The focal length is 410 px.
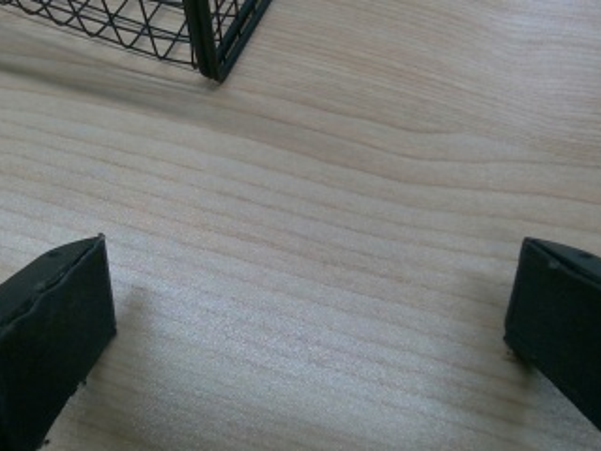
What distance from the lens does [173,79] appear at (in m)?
0.13

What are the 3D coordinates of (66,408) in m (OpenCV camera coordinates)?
(-0.050, 0.039, 0.084)

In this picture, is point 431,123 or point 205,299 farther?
point 431,123

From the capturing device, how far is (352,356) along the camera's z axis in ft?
0.31

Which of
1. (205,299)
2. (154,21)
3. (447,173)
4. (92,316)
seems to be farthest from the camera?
(154,21)

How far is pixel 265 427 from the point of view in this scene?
0.09 metres

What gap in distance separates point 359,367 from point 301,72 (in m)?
0.09

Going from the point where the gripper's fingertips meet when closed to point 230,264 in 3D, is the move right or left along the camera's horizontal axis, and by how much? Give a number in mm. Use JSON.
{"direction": "left", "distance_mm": 19}

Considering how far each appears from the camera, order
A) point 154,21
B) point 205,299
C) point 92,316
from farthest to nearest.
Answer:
point 154,21
point 205,299
point 92,316

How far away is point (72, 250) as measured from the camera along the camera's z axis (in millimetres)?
72

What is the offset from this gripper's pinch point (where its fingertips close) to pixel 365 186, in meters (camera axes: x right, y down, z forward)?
(0.016, -0.017, 0.002)

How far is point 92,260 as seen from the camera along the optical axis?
0.240 ft

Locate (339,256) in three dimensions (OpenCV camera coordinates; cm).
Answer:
(1.0, 0.8, 10.5)

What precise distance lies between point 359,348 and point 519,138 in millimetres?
81

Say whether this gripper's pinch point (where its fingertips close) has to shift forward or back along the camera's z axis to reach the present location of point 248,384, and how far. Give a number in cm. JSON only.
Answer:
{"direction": "back", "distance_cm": 2.4}

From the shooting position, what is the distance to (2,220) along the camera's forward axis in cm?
10.3

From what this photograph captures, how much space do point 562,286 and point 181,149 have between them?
97 mm

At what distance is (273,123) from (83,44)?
7.5 centimetres

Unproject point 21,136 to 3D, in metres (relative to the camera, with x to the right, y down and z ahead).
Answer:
(-0.084, -0.027, 0.116)

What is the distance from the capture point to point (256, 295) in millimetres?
98

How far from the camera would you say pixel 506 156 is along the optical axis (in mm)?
122

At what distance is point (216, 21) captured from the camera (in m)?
0.14

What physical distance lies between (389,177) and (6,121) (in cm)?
11.7

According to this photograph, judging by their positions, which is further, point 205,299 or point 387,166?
point 387,166

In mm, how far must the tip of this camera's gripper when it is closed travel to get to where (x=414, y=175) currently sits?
37

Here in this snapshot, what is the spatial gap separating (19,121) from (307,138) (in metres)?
0.09

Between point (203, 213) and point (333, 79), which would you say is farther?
point (333, 79)
